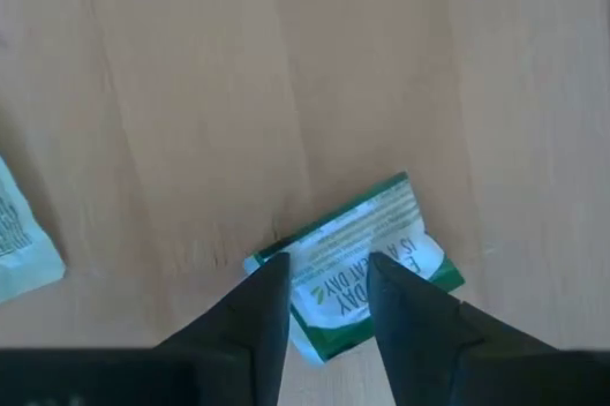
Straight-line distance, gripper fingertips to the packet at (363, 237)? 13 mm
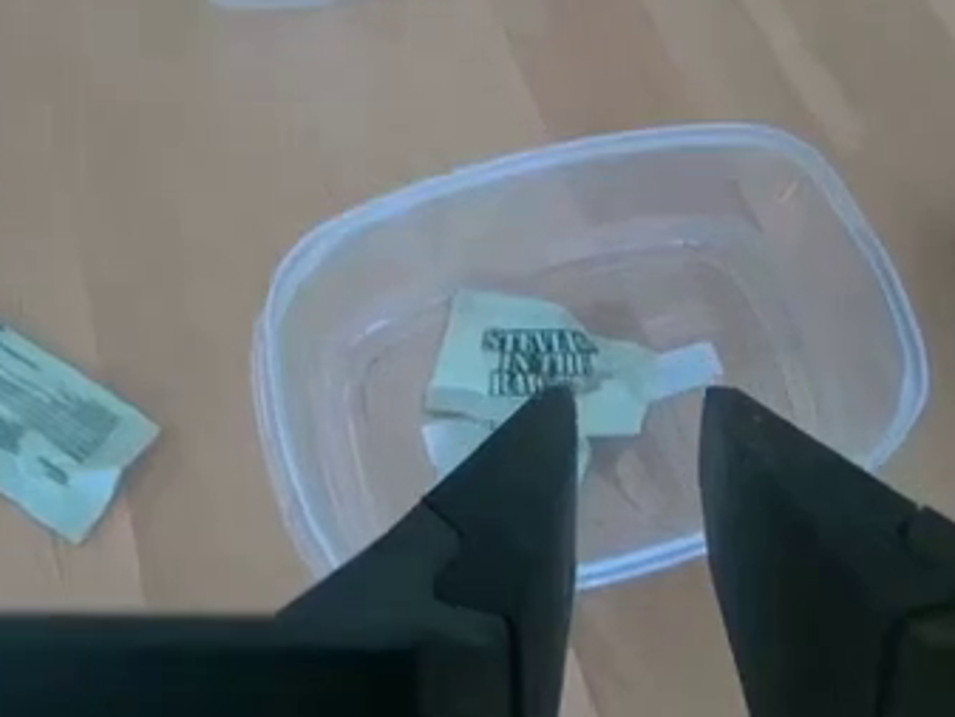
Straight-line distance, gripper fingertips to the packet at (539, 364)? 131 mm
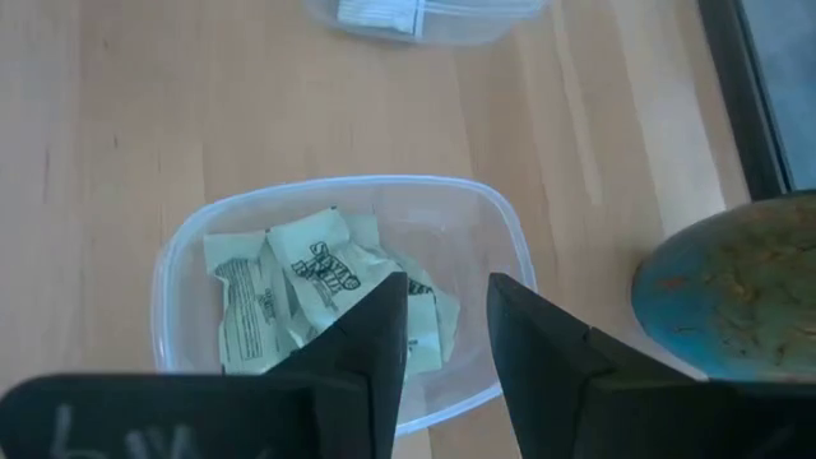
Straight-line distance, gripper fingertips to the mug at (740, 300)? 156 mm
